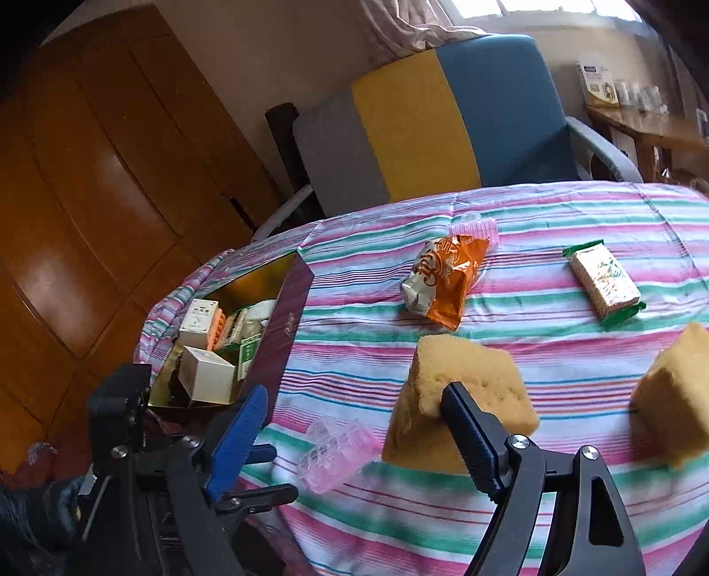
Q: depth of the yellow-blue armchair at (443, 120)
If it isn't there, say "null".
A: 722 millimeters
Q: I want to know how far the surface at (194, 245) is from the camera.
A: 1171 millimeters
Q: How far would I have to move to get from the surface at (409, 101) to the yellow sponge at (473, 363) in a straight line? If it isn't there, say "null".
A: 975 millimeters
Q: Find the real distance, not the image one, between the surface at (496, 372) and the surface at (411, 457).
A: 65 millimeters
Q: Find the orange snack bag and give the pixel. If it isn't there, say "null".
A: (443, 284)
